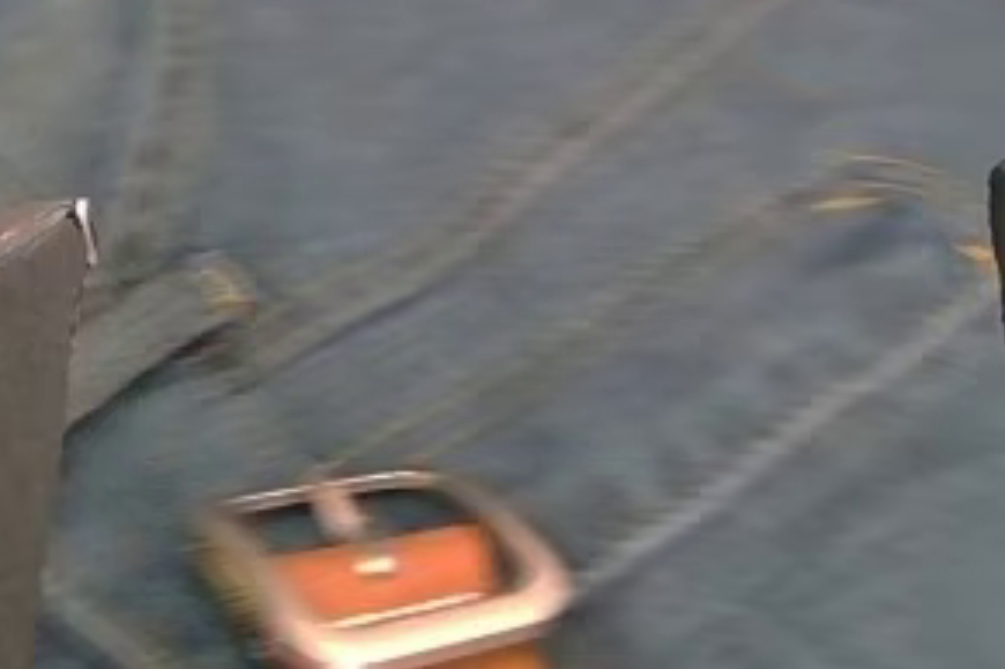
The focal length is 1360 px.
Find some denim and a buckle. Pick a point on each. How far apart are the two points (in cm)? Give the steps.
Denim: pixel (535, 91), depth ≈ 27.8 cm
Buckle: pixel (376, 646), depth ≈ 16.2 cm
Offset across the image ≈ 7.7 cm
Depth offset = 27.8 − 16.2 = 11.6 cm
Straight-line distance = √(offset across the image² + depth offset²) = √(7.7² + 11.6²) = 13.9 cm
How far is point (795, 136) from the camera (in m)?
0.267
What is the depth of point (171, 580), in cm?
19.5
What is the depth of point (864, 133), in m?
0.267
